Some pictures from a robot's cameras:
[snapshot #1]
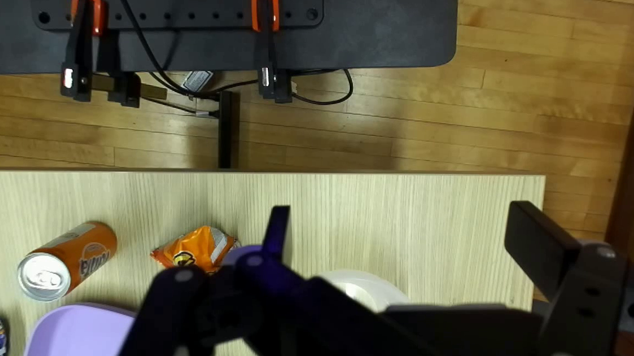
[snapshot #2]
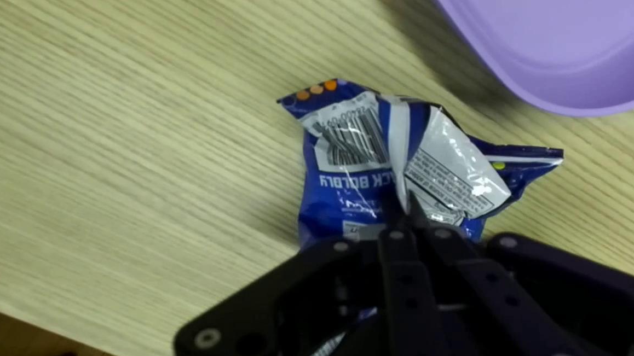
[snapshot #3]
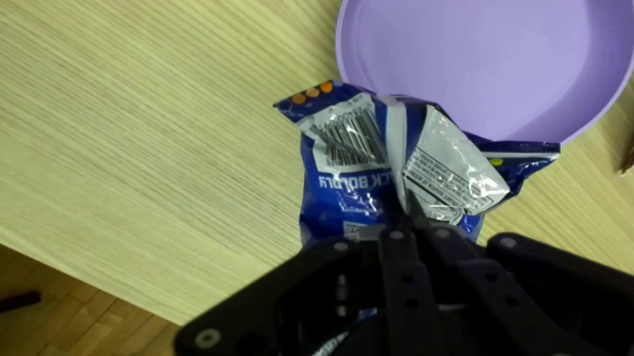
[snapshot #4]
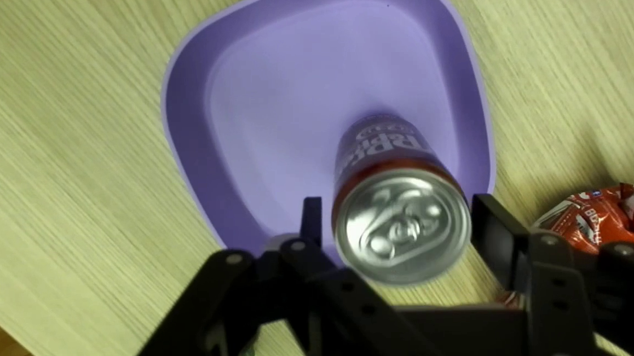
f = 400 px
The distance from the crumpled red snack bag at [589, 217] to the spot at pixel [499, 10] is 133 mm.
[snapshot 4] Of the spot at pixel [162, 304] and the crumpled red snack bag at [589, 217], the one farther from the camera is the spot at pixel [162, 304].
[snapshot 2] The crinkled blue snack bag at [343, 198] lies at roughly 158 mm from the camera.
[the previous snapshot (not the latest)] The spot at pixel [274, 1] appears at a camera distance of 256 mm.
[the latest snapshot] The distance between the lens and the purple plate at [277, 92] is 256 mm.
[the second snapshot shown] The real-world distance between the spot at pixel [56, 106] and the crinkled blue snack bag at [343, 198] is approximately 141 mm.
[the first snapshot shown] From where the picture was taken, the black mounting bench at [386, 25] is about 441 mm away.
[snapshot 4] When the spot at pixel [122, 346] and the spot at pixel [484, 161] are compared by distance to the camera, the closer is the spot at pixel [484, 161].
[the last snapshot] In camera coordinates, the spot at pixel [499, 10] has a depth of 229 mm.
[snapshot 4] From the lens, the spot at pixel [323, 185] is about 276 mm away.
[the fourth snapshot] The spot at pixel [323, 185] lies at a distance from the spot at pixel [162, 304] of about 171 mm.
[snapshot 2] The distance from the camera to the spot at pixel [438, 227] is 129 mm.
